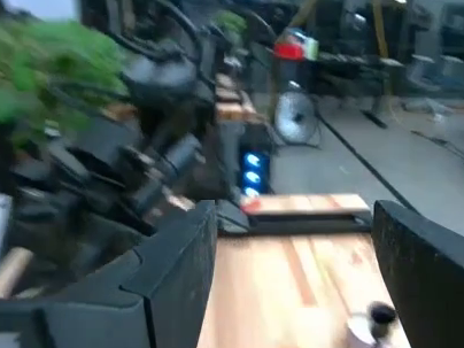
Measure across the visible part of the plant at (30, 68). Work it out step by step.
Real size: about 16.3 cm
Edges: (25, 139), (35, 20)
Size in pixels = sqrt((35 - 25)^2 + (139 - 20)^2) = 119 px
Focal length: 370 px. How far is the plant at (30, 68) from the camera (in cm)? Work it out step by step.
Distance = focal length * real size / size in pixels = 370 * 16.3 / 119 = 50.7 cm
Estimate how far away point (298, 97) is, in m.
3.557
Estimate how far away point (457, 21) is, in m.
4.835
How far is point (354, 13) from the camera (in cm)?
472.5
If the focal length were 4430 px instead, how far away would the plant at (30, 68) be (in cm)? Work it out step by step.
Distance = focal length * real size / size in pixels = 4430 * 16.3 / 119 = 606.8 cm
